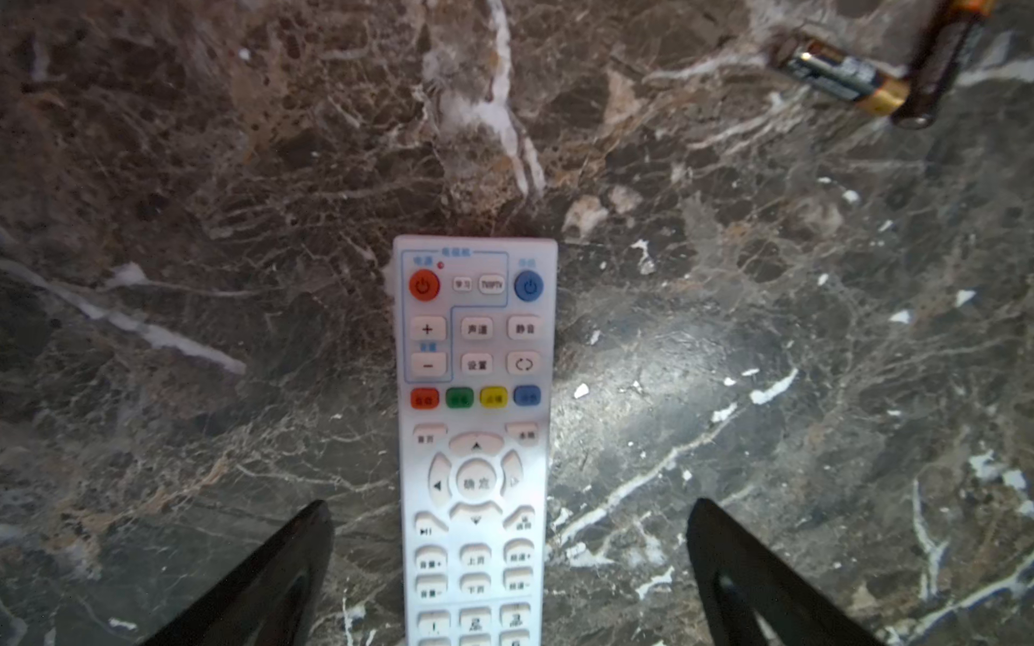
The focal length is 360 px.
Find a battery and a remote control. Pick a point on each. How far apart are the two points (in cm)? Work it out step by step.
Battery: at (813, 61), depth ≈ 11.3 cm
Remote control: at (475, 290), depth ≈ 11.0 cm
Offset in the image plane ≈ 12.5 cm
Depth offset = 11.3 - 11.0 = 0.3 cm
Straight-line distance = √(offset in the image plane² + depth offset²) = √(12.5² + 0.3²) = 12.5 cm
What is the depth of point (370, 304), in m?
0.123
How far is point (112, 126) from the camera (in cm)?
10.4
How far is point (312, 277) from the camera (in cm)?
11.9
